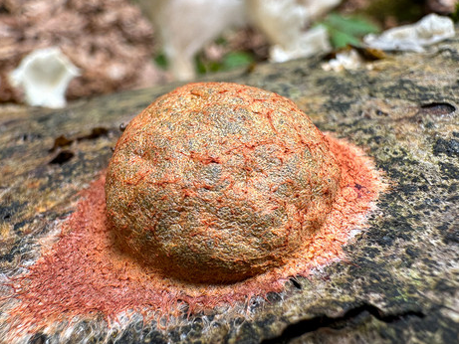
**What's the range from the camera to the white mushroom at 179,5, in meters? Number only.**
0.159

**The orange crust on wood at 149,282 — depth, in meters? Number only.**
0.071

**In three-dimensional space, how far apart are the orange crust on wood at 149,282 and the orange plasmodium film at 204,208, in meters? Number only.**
0.014

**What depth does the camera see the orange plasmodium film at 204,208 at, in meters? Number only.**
0.069

